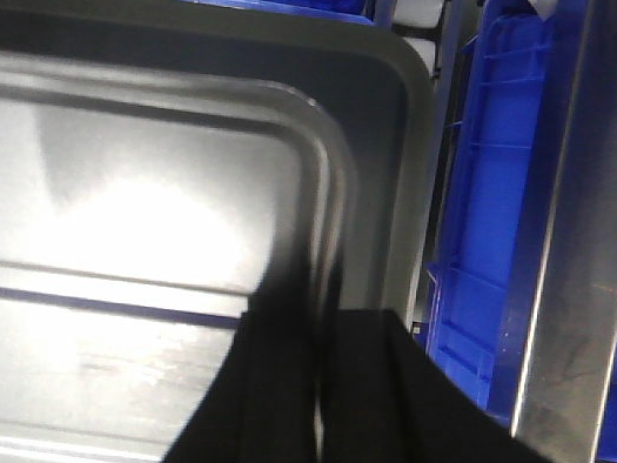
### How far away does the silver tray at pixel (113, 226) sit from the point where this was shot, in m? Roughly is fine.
Around 0.15 m.

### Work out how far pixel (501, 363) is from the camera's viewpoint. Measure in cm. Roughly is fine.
Around 26 cm.

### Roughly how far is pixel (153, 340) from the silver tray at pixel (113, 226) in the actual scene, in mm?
Around 32 mm.

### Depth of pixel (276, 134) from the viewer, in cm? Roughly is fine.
Around 13 cm.

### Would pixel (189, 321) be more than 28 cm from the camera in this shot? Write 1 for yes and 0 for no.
0

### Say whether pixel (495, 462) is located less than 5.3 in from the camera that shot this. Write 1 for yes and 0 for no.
1

